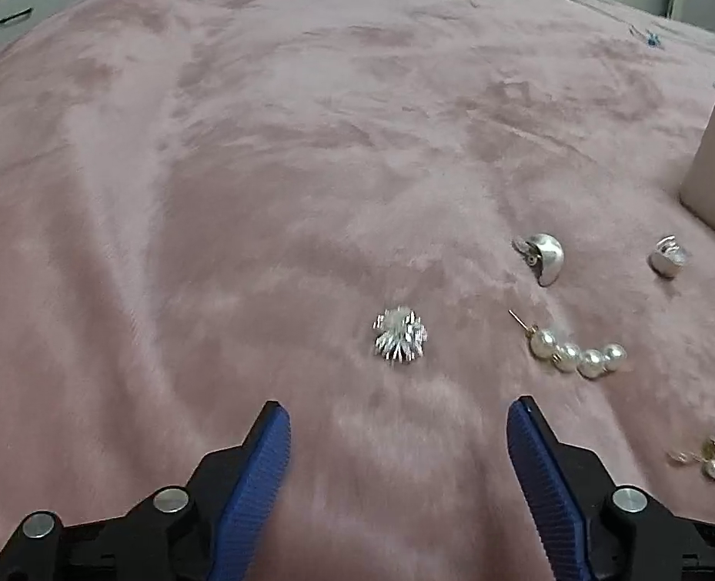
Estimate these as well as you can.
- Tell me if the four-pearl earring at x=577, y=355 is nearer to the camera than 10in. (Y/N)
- Y
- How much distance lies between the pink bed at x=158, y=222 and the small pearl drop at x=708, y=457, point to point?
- 10.4in
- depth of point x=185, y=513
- 2.9in
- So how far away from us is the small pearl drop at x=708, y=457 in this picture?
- 5.7in
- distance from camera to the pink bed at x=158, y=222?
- 8.1in
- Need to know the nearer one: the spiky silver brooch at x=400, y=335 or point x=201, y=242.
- the spiky silver brooch at x=400, y=335
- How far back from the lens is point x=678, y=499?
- 5.4in
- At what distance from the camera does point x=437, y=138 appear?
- 10.7in
